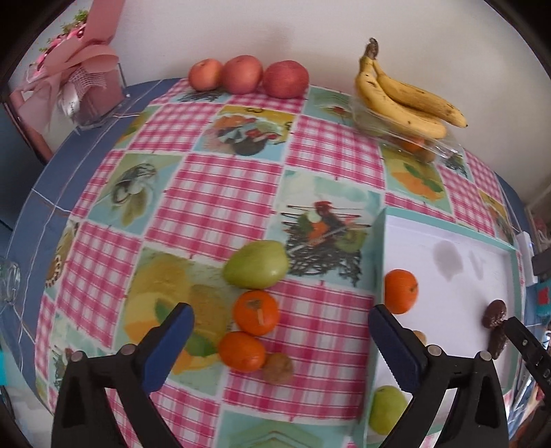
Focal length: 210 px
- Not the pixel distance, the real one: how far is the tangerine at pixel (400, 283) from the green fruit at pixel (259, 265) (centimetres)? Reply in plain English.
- The actual distance between the tangerine at pixel (400, 283) and the green fruit at pixel (259, 265) is close to 11.6 centimetres.
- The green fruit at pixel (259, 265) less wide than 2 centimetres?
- No
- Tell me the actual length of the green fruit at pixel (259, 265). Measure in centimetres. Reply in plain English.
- End to end, the green fruit at pixel (259, 265) spans about 5.2 centimetres.
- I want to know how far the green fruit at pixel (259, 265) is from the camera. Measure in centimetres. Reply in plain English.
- The depth of the green fruit at pixel (259, 265) is 15.5 centimetres.
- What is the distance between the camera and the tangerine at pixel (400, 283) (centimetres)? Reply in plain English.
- The tangerine at pixel (400, 283) sits 15.1 centimetres from the camera.
